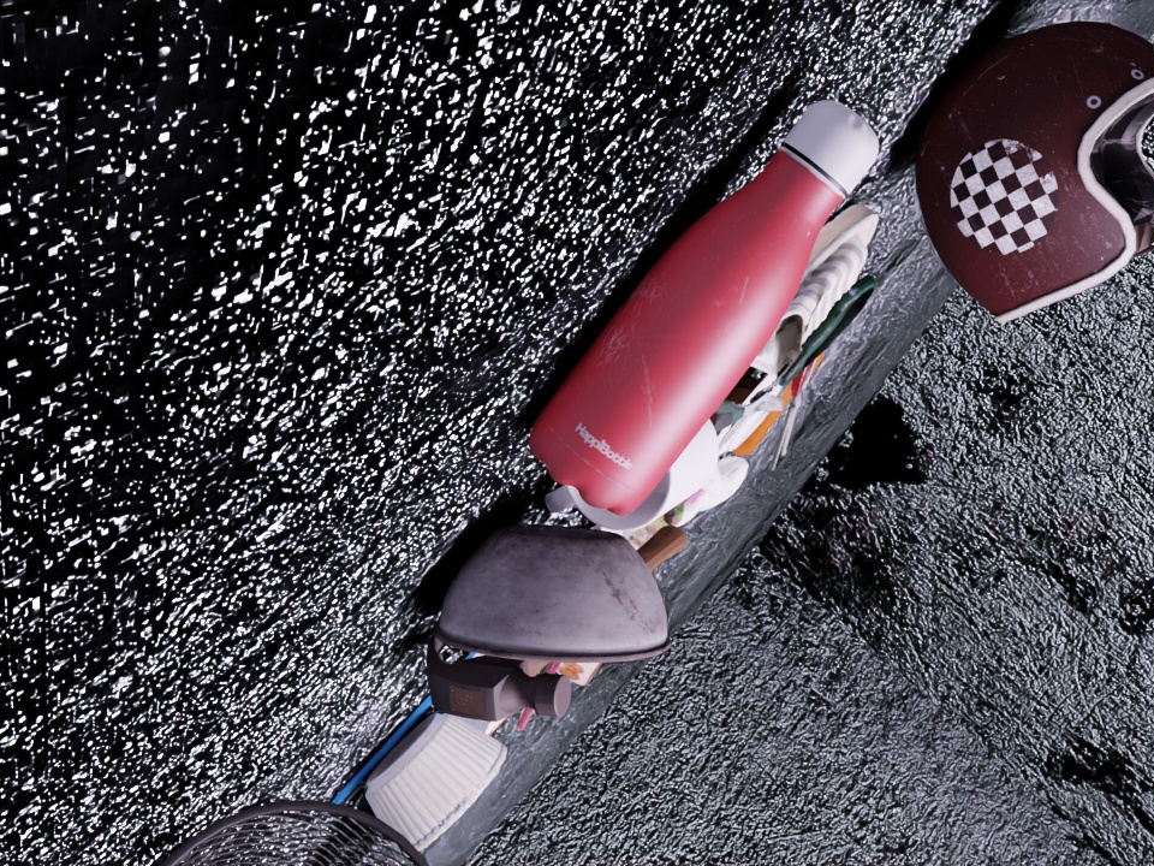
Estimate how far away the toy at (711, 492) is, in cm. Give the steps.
Edge pixels: (743, 457), (678, 526)
True size across the line of sight ≈ 9.0 cm
Apparent size = √((743 − 678)² + (526 − 457)²) = 95 px
Focal length ≈ 1100 px
Depth = focal length × true size / apparent size = 1100 × 9.0 / 95 = 104.2 cm
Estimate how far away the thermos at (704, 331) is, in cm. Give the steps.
Edge pixels: (861, 115), (569, 485)
True size across the line of sight ≈ 24.6 cm
Apparent size = √((861 − 569)² + (485 − 115)²) = 471 px
Depth = focal length × true size / apparent size = 1100 × 24.6 / 471 = 57.5 cm
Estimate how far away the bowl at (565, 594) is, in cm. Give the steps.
Edge pixels: (442, 602), (667, 612)
True size across the line of sight ≈ 13.9 cm
Apparent size = √((667 − 442)² + (612 − 602)²) = 225 px
Depth = focal length × true size / apparent size = 1100 × 13.9 / 225 = 68.0 cm
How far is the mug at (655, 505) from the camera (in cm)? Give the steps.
Edge pixels: (548, 509), (716, 432)
True size across the line of sight ≈ 12.2 cm
Apparent size = √((716 − 548)² + (509 − 432)²) = 185 px
Depth = focal length × true size / apparent size = 1100 × 12.2 / 185 = 72.5 cm
